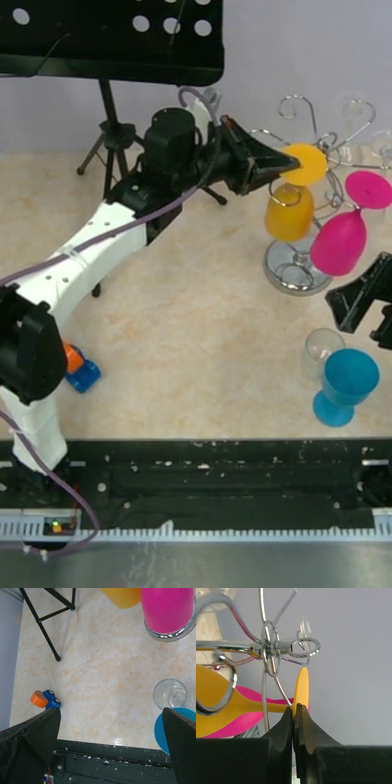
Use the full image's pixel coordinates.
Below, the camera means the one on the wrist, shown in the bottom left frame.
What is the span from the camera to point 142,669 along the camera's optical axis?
1.639 ft

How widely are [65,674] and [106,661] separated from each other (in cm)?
18.1

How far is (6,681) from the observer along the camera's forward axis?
34.69 inches

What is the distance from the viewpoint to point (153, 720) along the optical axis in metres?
0.46

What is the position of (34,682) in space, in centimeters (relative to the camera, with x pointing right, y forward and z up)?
(-26.0, 76.2, 1.3)

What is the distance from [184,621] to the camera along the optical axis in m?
0.27

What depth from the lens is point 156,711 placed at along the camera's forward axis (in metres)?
0.46

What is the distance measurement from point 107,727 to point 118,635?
29.3cm

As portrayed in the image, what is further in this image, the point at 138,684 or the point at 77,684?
the point at 77,684

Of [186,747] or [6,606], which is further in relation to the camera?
[6,606]

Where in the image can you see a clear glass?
(171,694)

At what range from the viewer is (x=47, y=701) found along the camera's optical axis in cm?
63.9

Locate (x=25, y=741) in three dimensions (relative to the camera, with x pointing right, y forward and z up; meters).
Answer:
(-0.037, 0.094, -0.029)

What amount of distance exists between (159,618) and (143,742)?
327 millimetres

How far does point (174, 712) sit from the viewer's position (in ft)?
0.40

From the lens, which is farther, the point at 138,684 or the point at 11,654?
the point at 11,654

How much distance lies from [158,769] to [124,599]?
0.40 metres

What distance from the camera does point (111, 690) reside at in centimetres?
54.9
